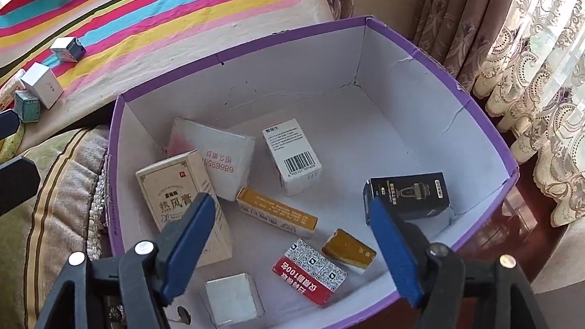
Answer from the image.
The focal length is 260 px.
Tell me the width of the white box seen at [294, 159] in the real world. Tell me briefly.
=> The white box seen at [294, 159]: about 1.6 inches.
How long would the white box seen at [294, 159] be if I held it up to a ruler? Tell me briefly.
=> Looks like 2.9 inches.
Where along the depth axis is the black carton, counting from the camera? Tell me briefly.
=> 8.8 inches or so.
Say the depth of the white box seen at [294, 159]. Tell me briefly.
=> About 10.0 inches from the camera.
